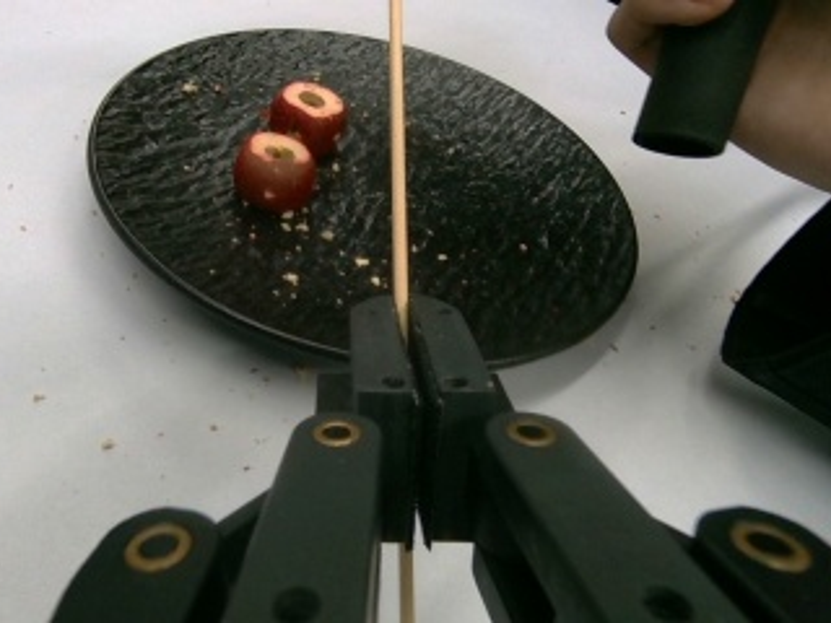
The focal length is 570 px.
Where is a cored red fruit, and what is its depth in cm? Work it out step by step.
Position in the image: (276, 164)
Edge pixels: (235, 172), (315, 172)
Size in pixels = 315 - 235 = 80 px
Physical size ~ 2.8 cm
Depth = focal length * physical size / size in pixels = 570 * 2.8 / 80 = 19.9 cm
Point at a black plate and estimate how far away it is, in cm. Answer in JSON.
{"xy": [523, 237], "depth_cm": 21.9}
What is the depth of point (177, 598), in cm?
5.1
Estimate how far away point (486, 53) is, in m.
0.364
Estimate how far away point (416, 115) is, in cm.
26.8
